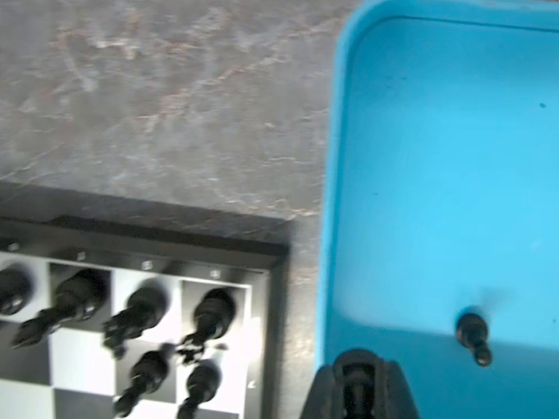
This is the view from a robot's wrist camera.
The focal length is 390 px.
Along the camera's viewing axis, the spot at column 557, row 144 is 149 millimeters out.
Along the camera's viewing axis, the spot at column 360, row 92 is 164 millimeters out.
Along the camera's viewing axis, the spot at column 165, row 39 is 182 millimeters out.
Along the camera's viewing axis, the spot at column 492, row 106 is 151 millimeters out.
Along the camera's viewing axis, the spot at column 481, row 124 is 155 millimeters out.
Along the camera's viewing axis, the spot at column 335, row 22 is 161 millimeters out.
